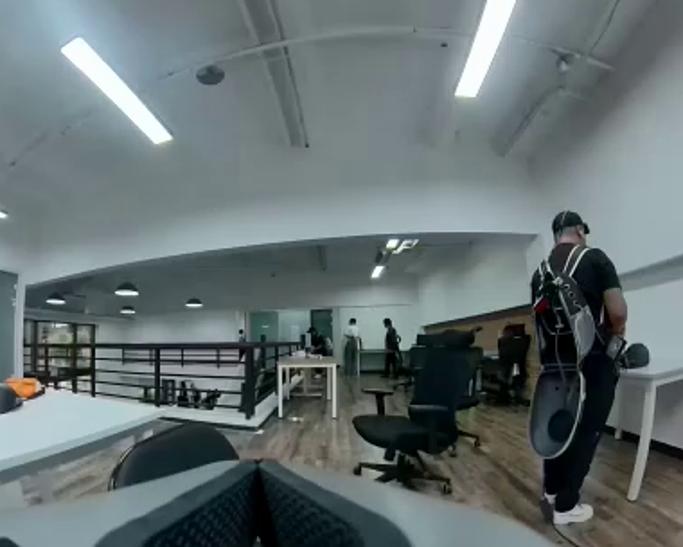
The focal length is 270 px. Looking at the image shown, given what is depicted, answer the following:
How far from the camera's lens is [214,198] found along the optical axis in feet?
10.918

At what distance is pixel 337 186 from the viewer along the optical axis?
132.07 inches

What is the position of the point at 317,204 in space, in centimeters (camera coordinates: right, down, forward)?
(-26.9, -83.2, 330.2)

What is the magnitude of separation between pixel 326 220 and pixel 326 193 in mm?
353

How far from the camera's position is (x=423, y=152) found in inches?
136.44

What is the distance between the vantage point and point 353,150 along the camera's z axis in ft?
11.360

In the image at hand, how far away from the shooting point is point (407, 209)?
3284 millimetres

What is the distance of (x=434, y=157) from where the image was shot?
345.2 centimetres

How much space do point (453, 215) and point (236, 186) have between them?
2.665 m

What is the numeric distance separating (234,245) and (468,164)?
306.9 cm

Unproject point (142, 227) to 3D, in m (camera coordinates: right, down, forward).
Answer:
(-2.798, -0.796, 3.263)

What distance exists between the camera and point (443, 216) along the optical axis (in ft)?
10.700

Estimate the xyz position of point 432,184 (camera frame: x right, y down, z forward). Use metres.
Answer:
(1.101, -1.062, 3.365)

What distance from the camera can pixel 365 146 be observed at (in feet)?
11.389

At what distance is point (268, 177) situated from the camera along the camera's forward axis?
3.382 meters

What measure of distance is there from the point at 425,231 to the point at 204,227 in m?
2.693
